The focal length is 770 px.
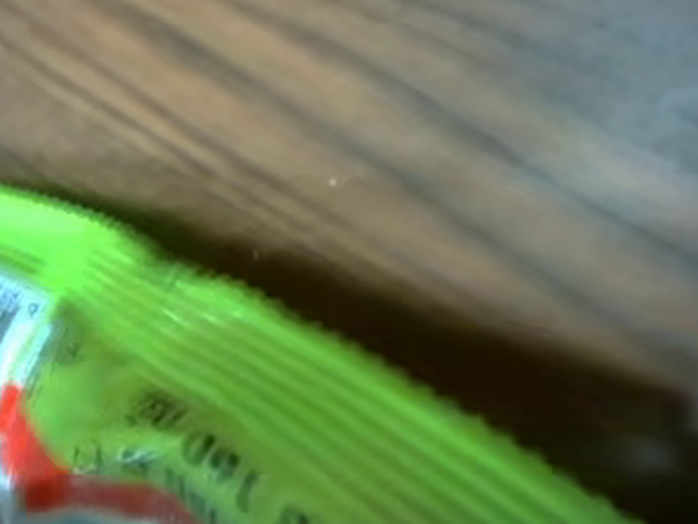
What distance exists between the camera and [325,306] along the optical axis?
4.19 inches

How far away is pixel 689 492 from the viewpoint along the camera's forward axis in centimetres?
8.7

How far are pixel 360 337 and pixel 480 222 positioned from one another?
0.024 meters

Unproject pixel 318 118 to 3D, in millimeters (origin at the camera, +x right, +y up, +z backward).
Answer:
(-4, 18, -98)

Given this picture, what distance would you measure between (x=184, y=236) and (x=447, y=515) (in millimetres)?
62

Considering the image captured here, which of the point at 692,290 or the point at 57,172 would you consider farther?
the point at 57,172

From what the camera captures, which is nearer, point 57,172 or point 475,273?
point 475,273

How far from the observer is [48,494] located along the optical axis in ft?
0.327

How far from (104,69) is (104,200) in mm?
22

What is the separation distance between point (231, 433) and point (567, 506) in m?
0.036

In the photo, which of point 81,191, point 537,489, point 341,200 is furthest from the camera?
point 81,191

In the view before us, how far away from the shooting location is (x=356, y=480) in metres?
0.078

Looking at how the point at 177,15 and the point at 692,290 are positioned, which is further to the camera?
the point at 177,15

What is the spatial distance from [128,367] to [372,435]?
0.118ft

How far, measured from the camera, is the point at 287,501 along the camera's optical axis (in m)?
0.079

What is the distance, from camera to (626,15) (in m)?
0.078

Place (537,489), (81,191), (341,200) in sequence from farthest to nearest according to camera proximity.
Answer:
(81,191), (341,200), (537,489)

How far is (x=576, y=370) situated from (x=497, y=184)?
23 mm

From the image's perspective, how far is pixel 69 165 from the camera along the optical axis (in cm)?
12.7

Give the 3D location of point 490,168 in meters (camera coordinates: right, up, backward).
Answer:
(0.015, 0.010, -0.089)

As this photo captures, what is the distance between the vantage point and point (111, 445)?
0.093m

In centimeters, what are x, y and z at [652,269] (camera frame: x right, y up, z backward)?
(3.1, -0.1, -8.3)

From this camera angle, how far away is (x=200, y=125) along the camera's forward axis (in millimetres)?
109
